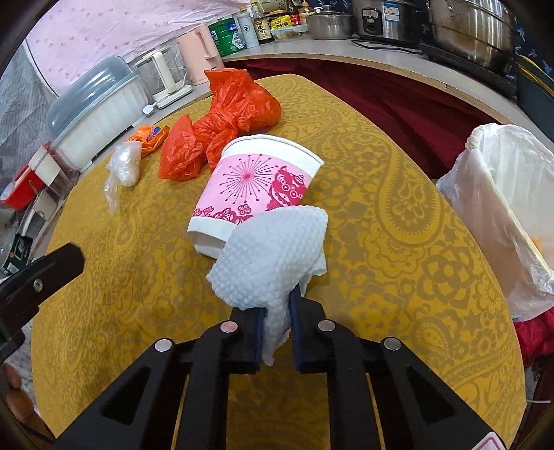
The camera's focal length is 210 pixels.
(1) How far is the surface at (x=302, y=64) to the toppled paper cup at (x=256, y=187) in centimeters? Leave out the unit.
Solution: 55.7
(2) For this image, determine the depth of the surface at (x=264, y=368). (Unit: centimeters) Leave out the unit.
Solution: 10.6
(3) How far back from the lens is the toppled paper cup at (x=256, y=187) in centimeters? Leave out the unit.
Solution: 13.1
(4) How far are the surface at (x=264, y=368) and the surface at (x=113, y=144) from each other in centimeters? Leave out the unit.
Solution: 80.1
(5) What depth would a depth sensor at the camera report for the surface at (x=121, y=281) in centimeters? Leave out the unit.
Solution: 16.5
(6) what depth is the surface at (x=109, y=180) at
(Unit: centimeters) Leave out the unit.
Solution: 19.9
(7) Which is farther from the spot the photo was taken from, the surface at (x=249, y=146) or the surface at (x=302, y=64)?
Solution: surface at (x=302, y=64)
(8) Not the pixel distance, the real one: how far is the surface at (x=109, y=180) from the surface at (x=249, y=146) in centimeters? Leave out the unit.
Solution: 19.7
